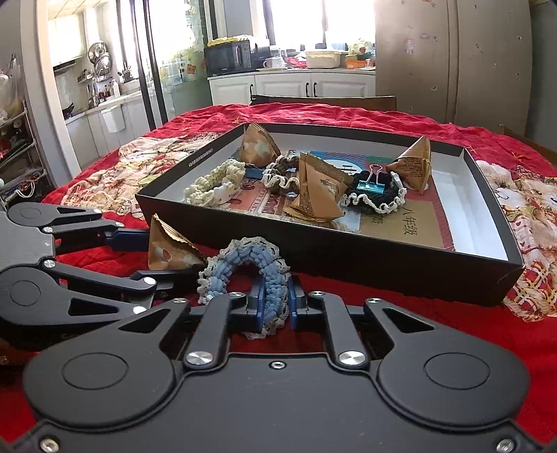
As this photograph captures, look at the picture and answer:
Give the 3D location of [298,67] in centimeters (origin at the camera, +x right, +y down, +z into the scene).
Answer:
(16.2, -113.1, 170.2)

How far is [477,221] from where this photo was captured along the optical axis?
0.189 m

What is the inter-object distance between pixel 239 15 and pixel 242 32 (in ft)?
0.599

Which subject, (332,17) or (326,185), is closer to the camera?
(326,185)

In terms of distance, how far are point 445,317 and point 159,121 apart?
2094mm

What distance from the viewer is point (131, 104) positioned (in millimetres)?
2178

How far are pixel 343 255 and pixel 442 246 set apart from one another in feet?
0.307

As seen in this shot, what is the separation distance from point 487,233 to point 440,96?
4.100ft

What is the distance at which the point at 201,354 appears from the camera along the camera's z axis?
56 millimetres

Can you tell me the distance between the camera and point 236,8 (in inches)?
69.99

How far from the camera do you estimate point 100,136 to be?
8.985 feet

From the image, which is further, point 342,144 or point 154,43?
point 154,43

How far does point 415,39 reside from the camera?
0.917 metres

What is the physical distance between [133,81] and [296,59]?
2364mm

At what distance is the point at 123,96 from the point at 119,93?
0.729m

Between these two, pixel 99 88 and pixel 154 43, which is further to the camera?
pixel 99 88

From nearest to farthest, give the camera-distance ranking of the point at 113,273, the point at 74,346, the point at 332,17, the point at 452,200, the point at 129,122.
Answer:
the point at 74,346
the point at 113,273
the point at 452,200
the point at 332,17
the point at 129,122

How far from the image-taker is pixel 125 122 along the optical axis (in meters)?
2.374

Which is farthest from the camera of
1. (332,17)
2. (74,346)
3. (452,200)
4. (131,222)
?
(332,17)

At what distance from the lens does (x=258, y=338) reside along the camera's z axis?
0.135 metres

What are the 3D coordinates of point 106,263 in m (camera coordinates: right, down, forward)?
(-0.159, 0.042, 0.202)

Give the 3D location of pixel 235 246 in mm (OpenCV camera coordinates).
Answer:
(-26, 17, 159)

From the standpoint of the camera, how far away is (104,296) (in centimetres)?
11.6
